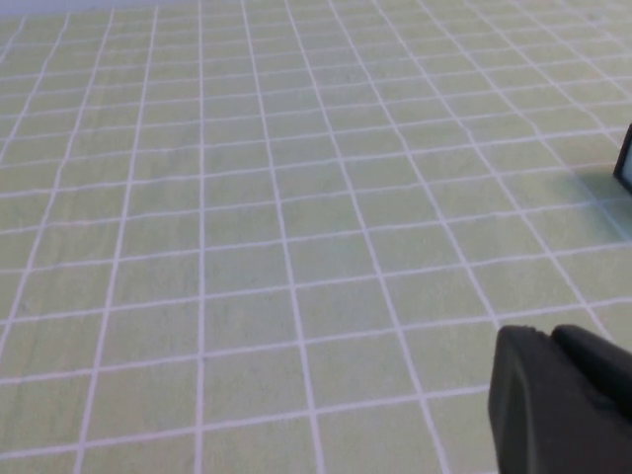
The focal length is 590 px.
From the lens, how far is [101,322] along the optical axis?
300 millimetres

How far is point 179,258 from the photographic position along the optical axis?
1.107 ft

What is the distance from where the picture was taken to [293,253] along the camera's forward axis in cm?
33.7

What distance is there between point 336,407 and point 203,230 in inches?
5.85

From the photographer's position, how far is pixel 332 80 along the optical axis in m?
0.514

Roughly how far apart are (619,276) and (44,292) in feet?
0.973

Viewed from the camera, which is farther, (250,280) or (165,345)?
(250,280)

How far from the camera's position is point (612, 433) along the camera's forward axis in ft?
0.241

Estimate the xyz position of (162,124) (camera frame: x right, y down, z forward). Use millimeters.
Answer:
(-116, -93, 463)

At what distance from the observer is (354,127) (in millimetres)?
447

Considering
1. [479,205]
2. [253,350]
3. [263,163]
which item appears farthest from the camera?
[263,163]

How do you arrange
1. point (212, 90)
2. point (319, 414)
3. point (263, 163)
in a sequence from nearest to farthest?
point (319, 414) < point (263, 163) < point (212, 90)

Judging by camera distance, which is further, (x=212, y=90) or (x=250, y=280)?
(x=212, y=90)

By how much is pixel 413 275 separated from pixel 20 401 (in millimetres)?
197

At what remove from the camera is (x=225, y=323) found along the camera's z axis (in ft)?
0.970

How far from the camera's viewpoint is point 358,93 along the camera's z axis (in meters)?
0.493

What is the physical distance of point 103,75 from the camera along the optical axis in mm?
543

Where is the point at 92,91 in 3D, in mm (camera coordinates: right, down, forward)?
(-189, -132, 517)

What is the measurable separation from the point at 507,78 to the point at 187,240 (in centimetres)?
31.0

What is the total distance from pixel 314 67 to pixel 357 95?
0.069 m

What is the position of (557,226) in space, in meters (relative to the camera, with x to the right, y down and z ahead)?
(0.141, -0.010, 0.346)

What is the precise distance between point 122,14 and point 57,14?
7.9 centimetres
